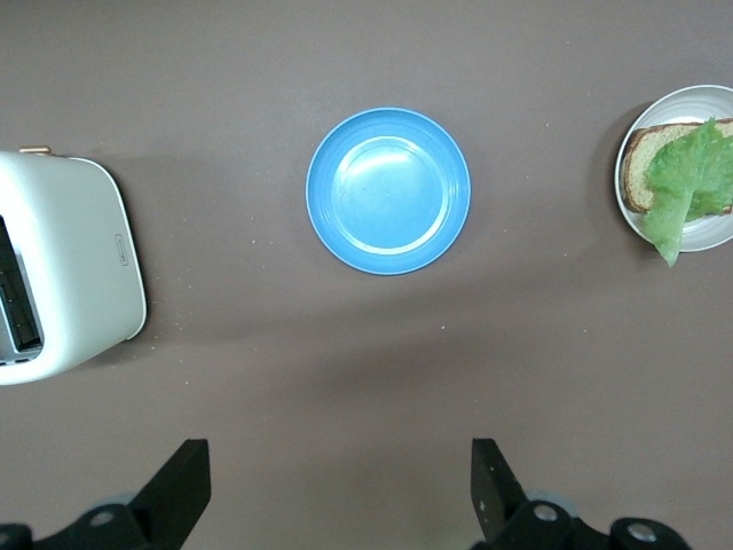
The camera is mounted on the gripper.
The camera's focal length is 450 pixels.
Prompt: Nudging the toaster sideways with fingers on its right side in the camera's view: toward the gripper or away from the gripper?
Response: away from the gripper

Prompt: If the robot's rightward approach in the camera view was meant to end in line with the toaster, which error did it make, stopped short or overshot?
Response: overshot

